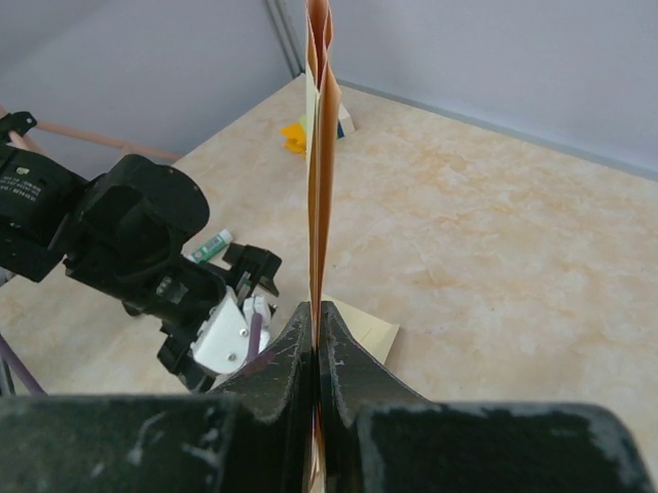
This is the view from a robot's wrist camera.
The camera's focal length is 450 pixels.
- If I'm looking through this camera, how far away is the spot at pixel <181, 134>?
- 88.1 centimetres
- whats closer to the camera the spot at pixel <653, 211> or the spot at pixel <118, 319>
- the spot at pixel <653, 211>
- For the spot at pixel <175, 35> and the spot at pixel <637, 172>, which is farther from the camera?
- the spot at pixel <175, 35>
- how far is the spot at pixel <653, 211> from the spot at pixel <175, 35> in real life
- 78.2 centimetres
